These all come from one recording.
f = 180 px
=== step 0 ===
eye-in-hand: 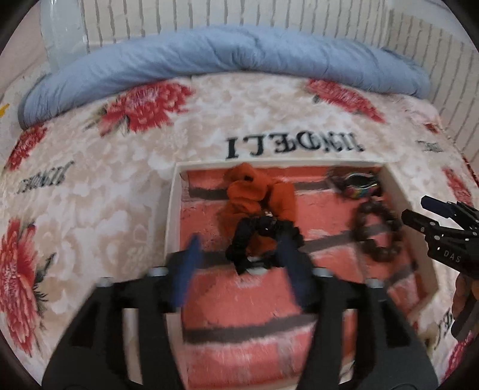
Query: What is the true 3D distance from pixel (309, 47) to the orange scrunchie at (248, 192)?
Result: 24.7 inches
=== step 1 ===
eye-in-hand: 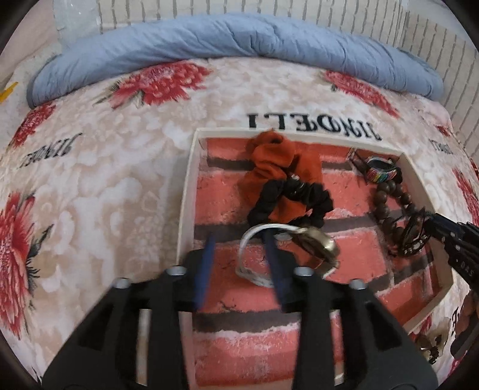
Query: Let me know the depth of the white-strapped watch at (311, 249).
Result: 5.2 inches
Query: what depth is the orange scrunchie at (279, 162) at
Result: 6.0 inches
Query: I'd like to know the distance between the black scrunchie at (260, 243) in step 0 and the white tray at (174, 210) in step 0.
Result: 3.6 inches
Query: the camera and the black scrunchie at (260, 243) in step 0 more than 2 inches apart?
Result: Yes
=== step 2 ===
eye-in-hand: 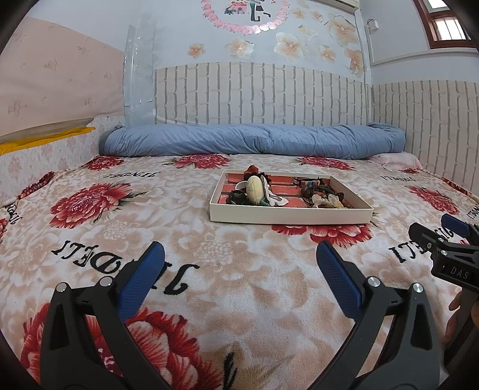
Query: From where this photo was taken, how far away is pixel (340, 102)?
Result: 48.0 inches
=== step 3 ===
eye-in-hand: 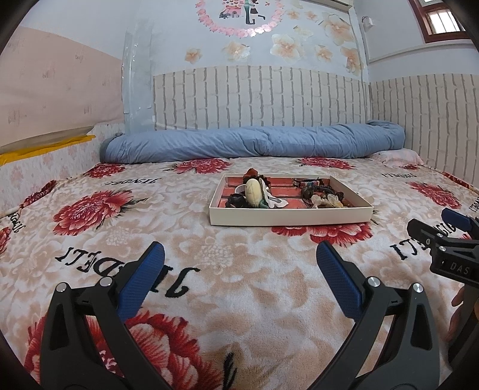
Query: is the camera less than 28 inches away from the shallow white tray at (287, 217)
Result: Yes
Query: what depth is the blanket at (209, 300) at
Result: 7.0 inches
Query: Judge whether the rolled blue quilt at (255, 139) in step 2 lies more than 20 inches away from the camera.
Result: Yes
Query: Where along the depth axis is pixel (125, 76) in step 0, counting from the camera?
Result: 15.3 inches
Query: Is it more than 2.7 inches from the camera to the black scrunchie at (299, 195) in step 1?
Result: Yes
